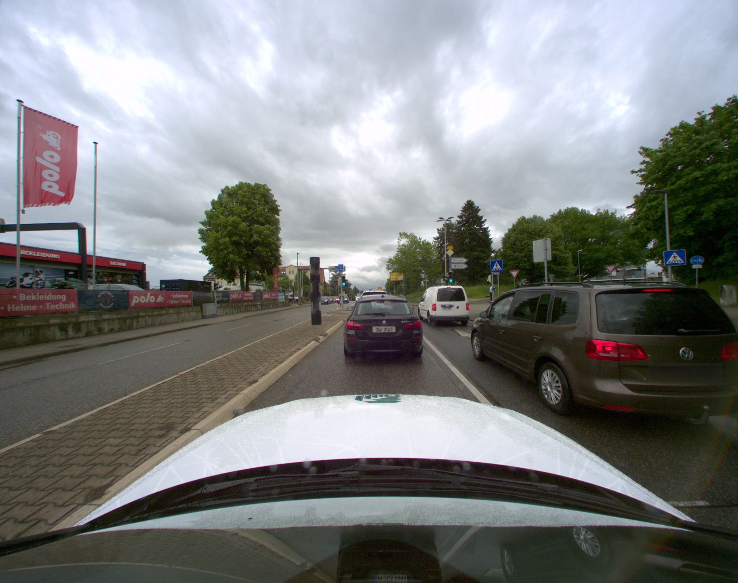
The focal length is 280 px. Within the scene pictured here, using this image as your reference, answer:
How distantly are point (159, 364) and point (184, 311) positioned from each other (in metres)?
14.0

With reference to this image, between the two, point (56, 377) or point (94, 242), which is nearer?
point (56, 377)

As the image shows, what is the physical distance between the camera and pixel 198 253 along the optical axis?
37.4 metres

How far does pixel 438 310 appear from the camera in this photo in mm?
11979

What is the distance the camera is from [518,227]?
5333cm

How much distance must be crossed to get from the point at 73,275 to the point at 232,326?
82.6 ft

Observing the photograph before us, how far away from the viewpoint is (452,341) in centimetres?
851

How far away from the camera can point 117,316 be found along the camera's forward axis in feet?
44.4

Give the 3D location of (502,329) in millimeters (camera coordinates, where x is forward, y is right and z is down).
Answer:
(4779, 2216, 674)

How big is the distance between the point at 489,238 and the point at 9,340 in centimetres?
6192

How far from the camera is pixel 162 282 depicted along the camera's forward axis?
3249 cm

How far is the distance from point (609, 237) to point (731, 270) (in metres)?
53.7

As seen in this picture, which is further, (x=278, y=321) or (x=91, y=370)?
(x=278, y=321)

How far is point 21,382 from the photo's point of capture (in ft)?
17.8

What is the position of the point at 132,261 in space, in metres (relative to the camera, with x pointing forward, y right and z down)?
(33.54, -29.35, -3.44)

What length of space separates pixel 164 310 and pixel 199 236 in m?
26.6

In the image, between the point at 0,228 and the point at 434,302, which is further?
the point at 0,228

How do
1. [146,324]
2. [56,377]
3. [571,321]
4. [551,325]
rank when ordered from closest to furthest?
1. [571,321]
2. [551,325]
3. [56,377]
4. [146,324]

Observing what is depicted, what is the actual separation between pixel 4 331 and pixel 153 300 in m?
6.63

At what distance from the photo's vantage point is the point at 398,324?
5.72 m

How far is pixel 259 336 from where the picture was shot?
33.0 ft

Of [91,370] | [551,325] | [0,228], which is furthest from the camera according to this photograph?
[0,228]

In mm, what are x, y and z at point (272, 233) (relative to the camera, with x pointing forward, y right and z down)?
(37589, -13869, -7525)
